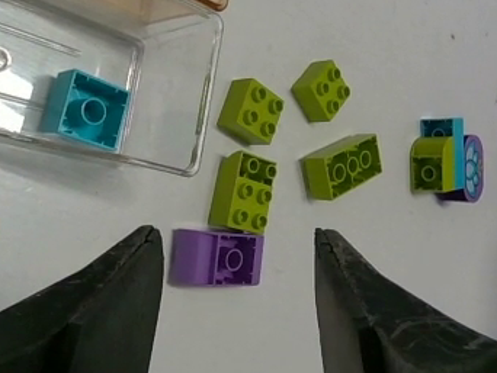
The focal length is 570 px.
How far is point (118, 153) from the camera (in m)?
0.304
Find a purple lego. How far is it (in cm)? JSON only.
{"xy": [214, 256], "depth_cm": 33.4}
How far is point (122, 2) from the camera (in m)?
0.273
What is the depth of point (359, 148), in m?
0.443
